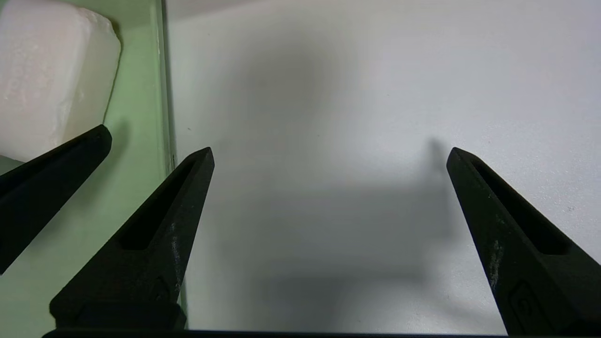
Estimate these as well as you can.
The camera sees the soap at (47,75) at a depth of 15.1 centimeters.
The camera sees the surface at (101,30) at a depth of 15.7 centimeters.
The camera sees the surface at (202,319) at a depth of 15.9 centimeters.
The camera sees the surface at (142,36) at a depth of 18.2 centimeters.
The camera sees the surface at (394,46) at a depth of 15.6 centimeters.
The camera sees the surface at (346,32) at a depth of 16.1 centimeters.
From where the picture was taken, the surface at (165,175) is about 17.0 centimeters away.
